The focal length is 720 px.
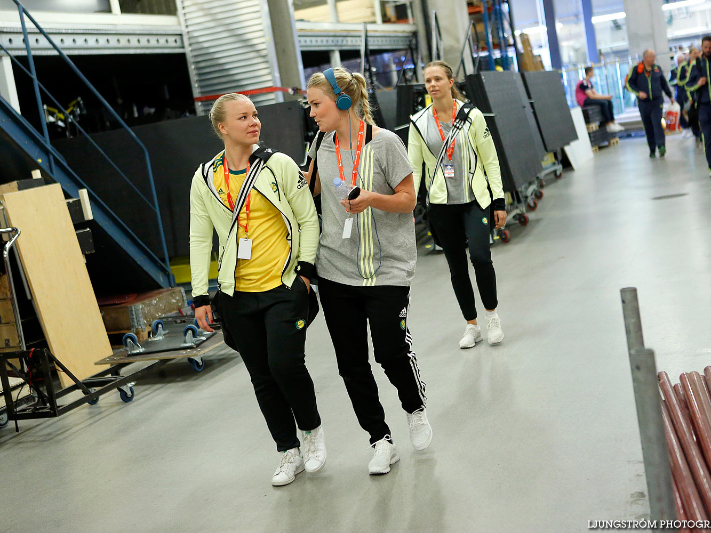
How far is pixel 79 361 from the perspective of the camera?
18.3 ft

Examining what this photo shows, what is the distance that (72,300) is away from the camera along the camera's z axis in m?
5.70

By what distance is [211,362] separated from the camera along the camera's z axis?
5.80m

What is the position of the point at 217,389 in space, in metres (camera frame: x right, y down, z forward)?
(-0.96, 0.86, 5.01)

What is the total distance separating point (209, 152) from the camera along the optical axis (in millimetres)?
7878

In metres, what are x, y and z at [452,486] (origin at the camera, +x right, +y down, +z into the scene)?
(0.40, 0.91, 3.00)

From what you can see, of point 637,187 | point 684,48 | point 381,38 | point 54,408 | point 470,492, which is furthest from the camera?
point 684,48

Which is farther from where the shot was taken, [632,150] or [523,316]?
[632,150]

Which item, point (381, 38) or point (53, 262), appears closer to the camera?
point (53, 262)

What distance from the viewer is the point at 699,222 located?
289 inches

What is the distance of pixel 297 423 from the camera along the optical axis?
332 centimetres

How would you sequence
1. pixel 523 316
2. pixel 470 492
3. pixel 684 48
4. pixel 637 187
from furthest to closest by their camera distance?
pixel 684 48, pixel 637 187, pixel 523 316, pixel 470 492

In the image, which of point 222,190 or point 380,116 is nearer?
point 222,190

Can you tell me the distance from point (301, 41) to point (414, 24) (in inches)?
193

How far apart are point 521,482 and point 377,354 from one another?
78cm

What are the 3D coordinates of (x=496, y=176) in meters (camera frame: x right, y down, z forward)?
(0.89, -0.57, 4.59)

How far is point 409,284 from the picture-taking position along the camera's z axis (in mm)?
3013

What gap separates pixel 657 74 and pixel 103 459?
40.4 feet

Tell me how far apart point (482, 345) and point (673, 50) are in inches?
933

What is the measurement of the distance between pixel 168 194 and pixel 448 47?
9080mm

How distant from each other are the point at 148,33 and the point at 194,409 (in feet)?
20.5

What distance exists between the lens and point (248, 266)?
3033 millimetres

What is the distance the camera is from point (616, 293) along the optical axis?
5.49 metres
